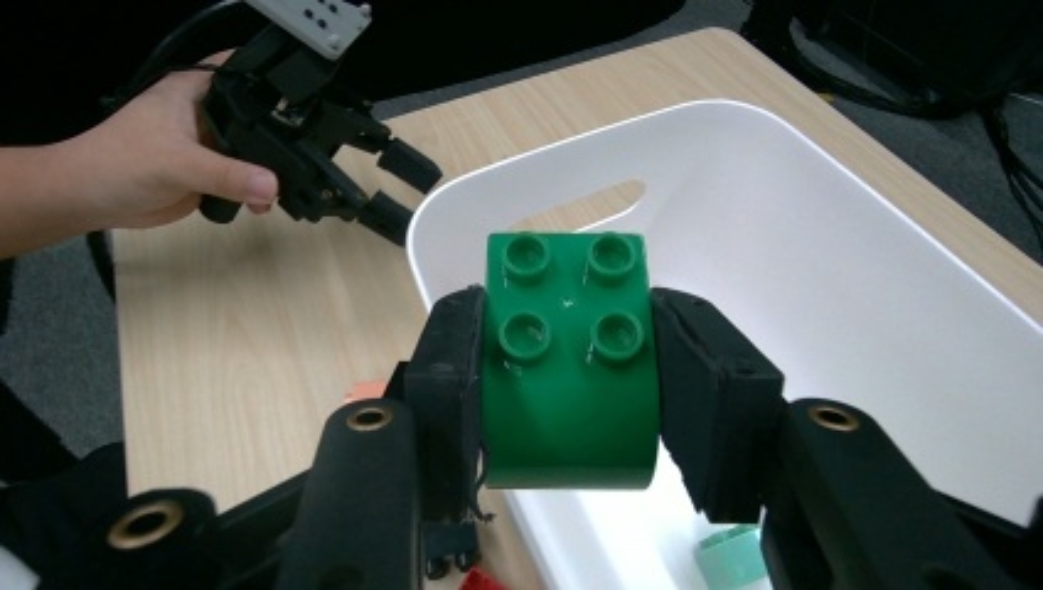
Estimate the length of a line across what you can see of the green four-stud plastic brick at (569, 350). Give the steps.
Real size ≈ 5.0 cm
Opposite edges: (569, 234), (569, 487)
Apparent size = 487 − 234 = 253 px
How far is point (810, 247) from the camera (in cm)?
25.1
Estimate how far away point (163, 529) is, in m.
0.056
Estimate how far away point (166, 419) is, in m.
0.315
